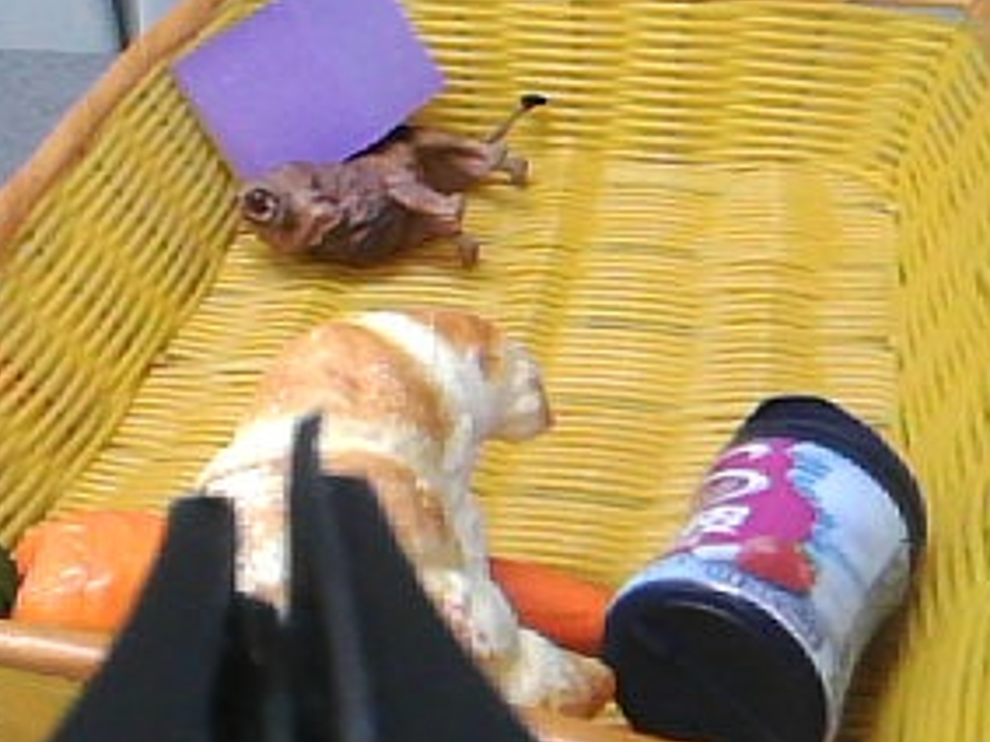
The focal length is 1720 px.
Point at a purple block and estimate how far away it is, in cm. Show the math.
Location: (320, 68)
Edges: (213, 139), (405, 18)
Span in the image = √((405 − 213)² + (139 − 18)²) = 227 px
Real span ≈ 7.9 cm
Distance = focal length × real span ÷ span in the image = 1720 × 7.9 ÷ 227 = 59.9 cm
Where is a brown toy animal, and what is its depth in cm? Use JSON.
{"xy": [390, 197], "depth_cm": 55.2}
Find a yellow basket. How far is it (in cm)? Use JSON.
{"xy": [795, 190], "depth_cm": 59.2}
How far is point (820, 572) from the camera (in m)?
0.35
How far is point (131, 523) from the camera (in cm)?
38.0
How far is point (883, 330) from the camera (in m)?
0.51
